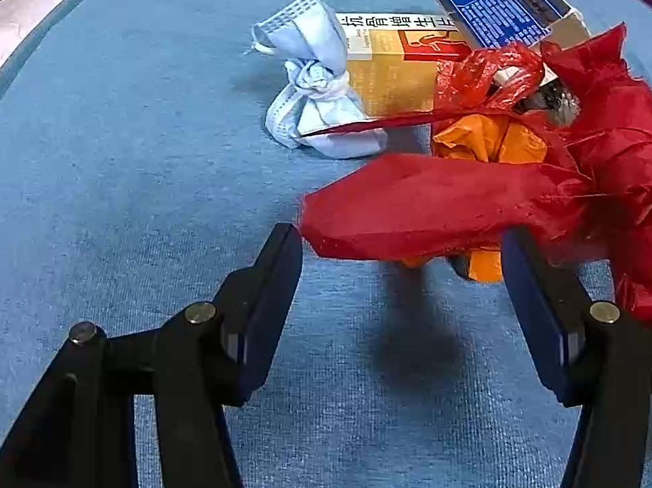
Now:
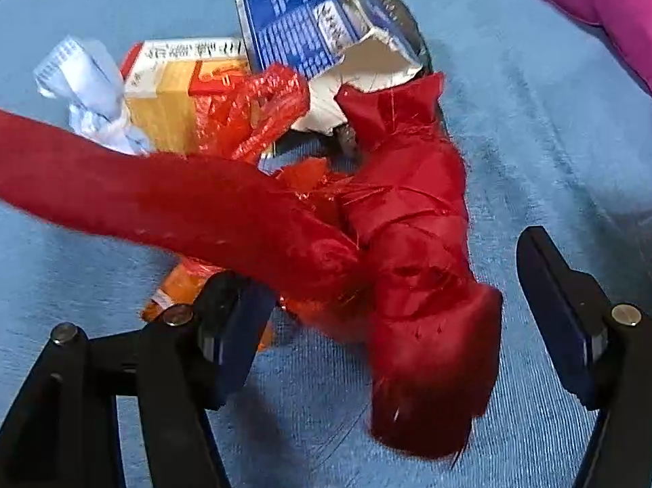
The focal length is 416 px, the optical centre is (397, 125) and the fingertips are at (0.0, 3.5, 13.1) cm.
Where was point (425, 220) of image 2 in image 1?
[641, 150]
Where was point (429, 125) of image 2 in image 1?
[625, 73]
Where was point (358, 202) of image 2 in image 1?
[584, 142]
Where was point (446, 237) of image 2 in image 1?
out of view
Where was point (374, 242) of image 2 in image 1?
[604, 173]
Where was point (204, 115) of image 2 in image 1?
[446, 77]
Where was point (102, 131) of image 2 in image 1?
[329, 86]
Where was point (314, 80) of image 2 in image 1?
[530, 47]
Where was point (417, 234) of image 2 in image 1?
[638, 161]
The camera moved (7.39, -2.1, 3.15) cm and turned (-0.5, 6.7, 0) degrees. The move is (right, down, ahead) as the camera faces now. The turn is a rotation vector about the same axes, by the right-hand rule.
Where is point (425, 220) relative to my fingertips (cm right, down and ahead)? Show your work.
Same point in image 1: (641, 150)
Lens distortion: too large to triangulate
Estimated depth ~ 12.2 cm
Right of the camera = (x - centre x) * depth / focal length = (425 - 397) * 12.2 / 416 = 0.8 cm
Down from the camera = (y - centre y) * depth / focal length = (220 - 125) * 12.2 / 416 = 2.8 cm
From the fingertips = (right, down, depth) - fingertips = (0.8, 2.8, 12.2) - (0.0, 3.5, 13.1) = (0.8, -0.7, -0.9) cm
If I closed now, would that point be between the fingertips? yes
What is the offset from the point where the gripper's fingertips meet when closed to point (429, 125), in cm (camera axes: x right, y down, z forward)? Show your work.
Same point in image 1: (625, 73)
Lens distortion: too large to triangulate
Estimated depth ~ 15.1 cm
Right of the camera = (x - centre x) * depth / focal length = (429 - 397) * 15.1 / 416 = 1.2 cm
Down from the camera = (y - centre y) * depth / focal length = (125 - 125) * 15.1 / 416 = 0.0 cm
From the fingertips = (right, down, depth) - fingertips = (1.2, 0.0, 15.1) - (0.0, 3.5, 13.1) = (1.2, -3.5, 2.0) cm
If I closed now, would that point be between the fingertips? no
